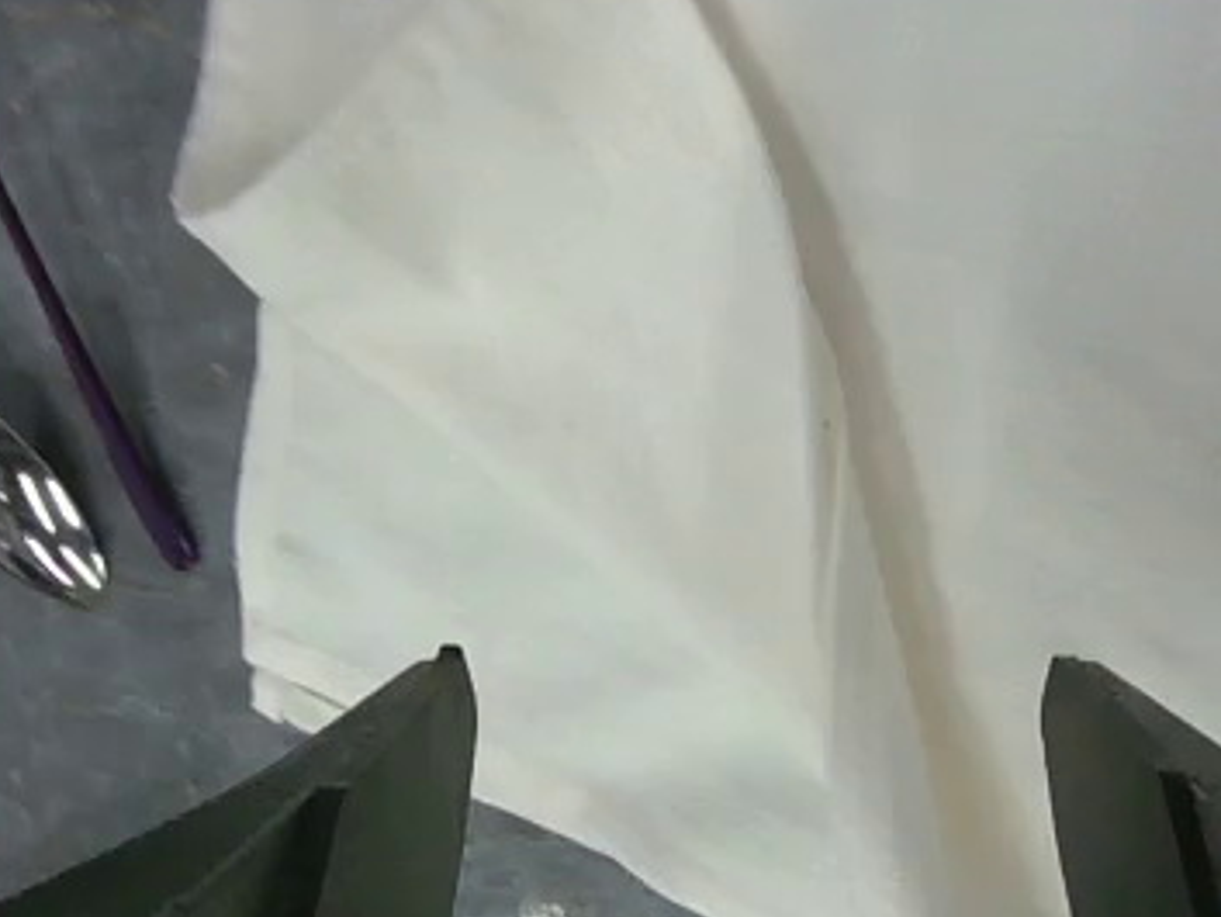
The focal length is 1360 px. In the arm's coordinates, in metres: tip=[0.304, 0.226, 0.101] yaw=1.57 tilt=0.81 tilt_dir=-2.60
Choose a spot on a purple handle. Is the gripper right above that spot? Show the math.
Purple handle: pixel (171, 534)
Going straight down, the gripper lands at: (1015, 537)
Gap right in the image: about -0.206 m
Gap up in the image: about -0.019 m
Image right, in the arm's axes = (cos(yaw), sin(yaw)) = (cos(1.57), sin(1.57)) = (0.001, 1.000)
Image up, in the arm's axes = (-sin(yaw), cos(yaw)) = (-1.000, 0.001)
Move = gap right * image right + gap up * image up = -0.206 * (0.001, 1.000) + (-0.019) * (-1.000, 0.001) = (0.019, -0.206) m
Goal = tip + move = (0.304, 0.226) + (0.019, -0.206) = (0.323, 0.020) m
Length of the move = sqrt(0.019^2 + (-0.206)^2) = 0.207 m
Lined up (within 0.02 m)? 0.207 >= 0.02, so no
